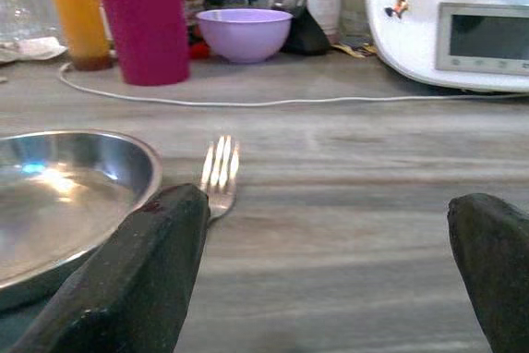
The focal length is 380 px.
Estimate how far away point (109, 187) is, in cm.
23.3
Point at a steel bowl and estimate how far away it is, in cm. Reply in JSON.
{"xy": [72, 183], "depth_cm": 23.9}
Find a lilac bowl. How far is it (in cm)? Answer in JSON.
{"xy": [257, 33], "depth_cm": 51.7}
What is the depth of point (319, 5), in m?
0.620
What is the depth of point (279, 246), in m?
0.207
